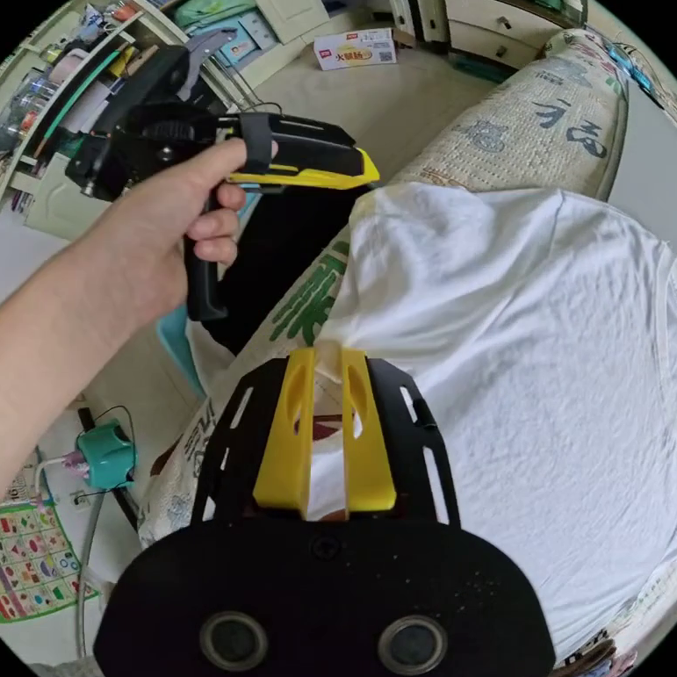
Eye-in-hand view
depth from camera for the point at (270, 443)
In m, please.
0.070 m

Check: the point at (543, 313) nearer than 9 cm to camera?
No

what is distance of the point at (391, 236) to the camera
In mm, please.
171 mm

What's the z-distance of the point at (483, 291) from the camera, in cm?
14.7 cm

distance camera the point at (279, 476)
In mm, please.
61 mm

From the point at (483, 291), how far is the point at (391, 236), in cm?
7.5 cm

